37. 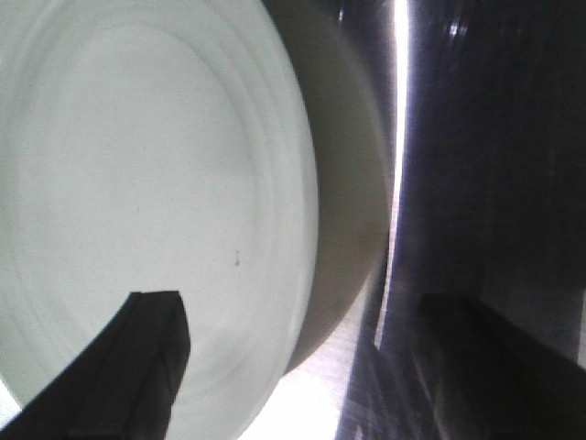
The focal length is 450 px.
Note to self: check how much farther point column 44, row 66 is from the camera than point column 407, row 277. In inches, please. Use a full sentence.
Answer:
The depth of point column 44, row 66 minus the depth of point column 407, row 277 comes out to 3.5 in.
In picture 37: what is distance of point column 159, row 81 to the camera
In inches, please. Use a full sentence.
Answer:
The distance between the lens and point column 159, row 81 is 7.0 in.
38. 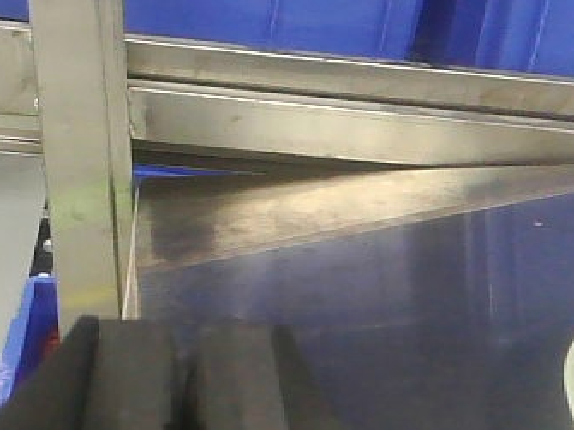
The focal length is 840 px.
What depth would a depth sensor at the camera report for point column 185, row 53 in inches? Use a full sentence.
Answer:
The estimated depth of point column 185, row 53 from the camera is 24.7 in.
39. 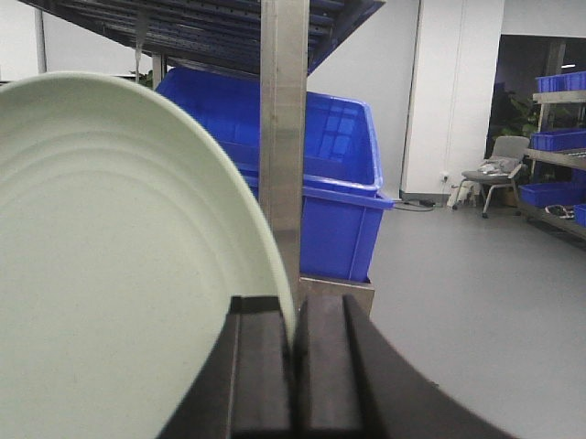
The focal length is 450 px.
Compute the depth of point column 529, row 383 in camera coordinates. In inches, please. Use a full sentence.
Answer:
The z-distance from the camera to point column 529, row 383 is 69.4 in.
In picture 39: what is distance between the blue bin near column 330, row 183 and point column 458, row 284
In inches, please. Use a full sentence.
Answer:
Measured point to point, the blue bin near column 330, row 183 and point column 458, row 284 are 86.5 in apart.
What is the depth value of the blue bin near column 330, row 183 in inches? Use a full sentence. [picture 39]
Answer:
The camera depth at the blue bin near column 330, row 183 is 27.9 in.
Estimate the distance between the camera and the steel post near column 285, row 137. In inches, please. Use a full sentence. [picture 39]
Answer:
Measured from the camera, the steel post near column 285, row 137 is 24.9 in away.
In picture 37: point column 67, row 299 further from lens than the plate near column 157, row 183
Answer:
Yes
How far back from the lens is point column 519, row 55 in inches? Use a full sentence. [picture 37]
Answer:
The camera is separated from point column 519, row 55 by 4.3 in.
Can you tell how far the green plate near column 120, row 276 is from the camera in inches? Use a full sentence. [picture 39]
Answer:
The green plate near column 120, row 276 has a depth from the camera of 6.1 in.
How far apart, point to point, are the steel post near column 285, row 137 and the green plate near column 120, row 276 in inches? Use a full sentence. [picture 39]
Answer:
In the real scene, the steel post near column 285, row 137 and the green plate near column 120, row 276 are separated by 19.4 in, point to point.
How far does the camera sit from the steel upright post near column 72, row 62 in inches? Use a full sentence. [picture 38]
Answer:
The steel upright post near column 72, row 62 lies at roughly 21.9 in from the camera.
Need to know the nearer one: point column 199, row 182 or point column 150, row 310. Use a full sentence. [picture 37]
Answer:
Of point column 199, row 182 and point column 150, row 310, the lower depth value goes to point column 150, row 310.
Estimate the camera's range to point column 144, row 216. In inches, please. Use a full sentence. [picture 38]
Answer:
The distance from the camera to point column 144, row 216 is 23.4 in.
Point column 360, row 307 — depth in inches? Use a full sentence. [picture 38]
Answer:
Point column 360, row 307 sits 17.7 in from the camera.
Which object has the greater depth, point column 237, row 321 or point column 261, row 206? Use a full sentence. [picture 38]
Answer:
Out of point column 237, row 321 and point column 261, row 206, the one further from the camera is point column 261, row 206.
